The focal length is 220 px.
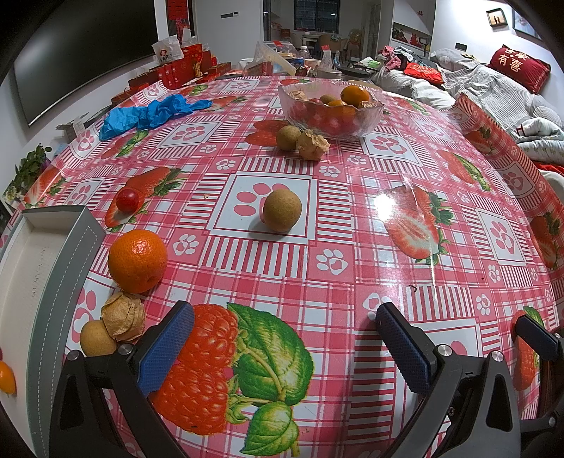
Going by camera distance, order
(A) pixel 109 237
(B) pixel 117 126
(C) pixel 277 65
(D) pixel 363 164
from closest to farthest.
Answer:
(A) pixel 109 237 < (D) pixel 363 164 < (B) pixel 117 126 < (C) pixel 277 65

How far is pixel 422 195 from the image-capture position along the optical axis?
0.567 ft

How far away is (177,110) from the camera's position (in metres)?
0.29

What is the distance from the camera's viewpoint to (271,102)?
30.3 centimetres

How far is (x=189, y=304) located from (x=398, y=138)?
299 mm

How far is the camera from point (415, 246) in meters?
0.14

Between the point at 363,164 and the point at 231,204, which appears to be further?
the point at 363,164

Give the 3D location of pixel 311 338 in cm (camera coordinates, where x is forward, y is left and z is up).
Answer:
(10.5, -1.4, -5.1)

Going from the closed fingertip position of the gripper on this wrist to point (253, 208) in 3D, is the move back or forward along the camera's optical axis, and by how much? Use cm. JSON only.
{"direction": "forward", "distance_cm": 2.9}

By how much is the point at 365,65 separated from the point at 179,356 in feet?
8.20

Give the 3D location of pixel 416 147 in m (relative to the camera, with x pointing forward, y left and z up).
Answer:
(0.231, -0.176, 0.125)

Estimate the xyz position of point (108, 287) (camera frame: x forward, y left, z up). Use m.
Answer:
(0.117, 0.127, -0.034)

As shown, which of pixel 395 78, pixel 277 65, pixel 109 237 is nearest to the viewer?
pixel 109 237

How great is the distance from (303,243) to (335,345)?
0.220ft

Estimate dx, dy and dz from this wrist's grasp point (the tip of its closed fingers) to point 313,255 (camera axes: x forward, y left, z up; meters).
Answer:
(0.005, -0.018, 0.026)

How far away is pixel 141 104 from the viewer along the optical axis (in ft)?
1.16

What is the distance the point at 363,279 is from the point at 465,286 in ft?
0.29

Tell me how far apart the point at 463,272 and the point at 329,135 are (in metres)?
0.19

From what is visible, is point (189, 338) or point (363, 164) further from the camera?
point (363, 164)

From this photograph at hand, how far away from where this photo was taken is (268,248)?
13.8cm

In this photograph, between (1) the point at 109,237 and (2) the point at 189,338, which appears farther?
(1) the point at 109,237

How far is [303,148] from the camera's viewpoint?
0.18 meters

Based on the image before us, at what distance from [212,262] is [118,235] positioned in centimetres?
9.8

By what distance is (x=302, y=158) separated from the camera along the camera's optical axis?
0.19 metres

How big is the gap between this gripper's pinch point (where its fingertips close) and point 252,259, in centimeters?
3.0

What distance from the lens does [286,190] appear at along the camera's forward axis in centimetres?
13.6

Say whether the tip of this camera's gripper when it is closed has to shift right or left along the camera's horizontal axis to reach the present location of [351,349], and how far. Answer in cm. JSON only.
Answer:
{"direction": "right", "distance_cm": 3.6}
